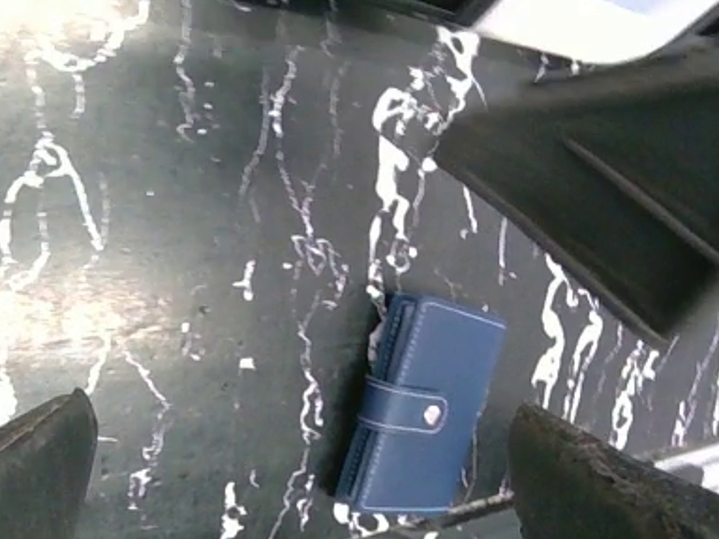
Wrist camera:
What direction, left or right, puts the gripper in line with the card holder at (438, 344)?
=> Right.
